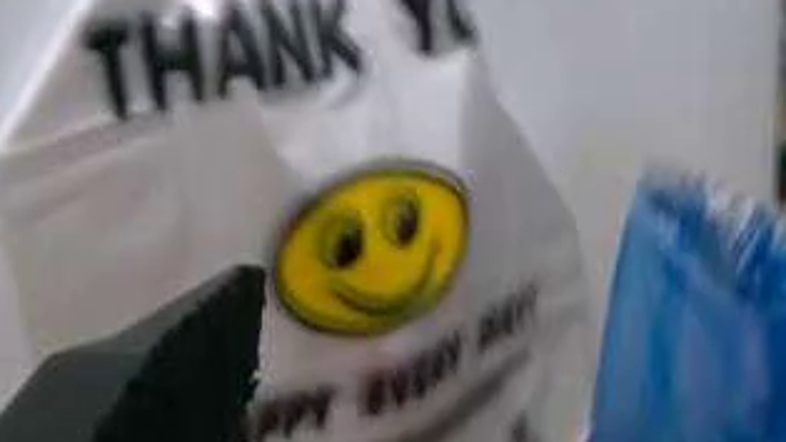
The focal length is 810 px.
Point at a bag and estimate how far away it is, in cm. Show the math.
Position in the image: (258, 91)
Endpoints: (15, 279), (527, 147)
Size in the image = √((527 − 15)² + (279 − 147)²) = 529 px
Physical size ≈ 26.8 cm
Depth = focal length × physical size ÷ size in the image = 810 × 26.8 ÷ 529 = 41.0 cm
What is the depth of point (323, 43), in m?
0.405
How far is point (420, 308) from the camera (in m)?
0.435
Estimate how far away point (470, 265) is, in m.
0.456
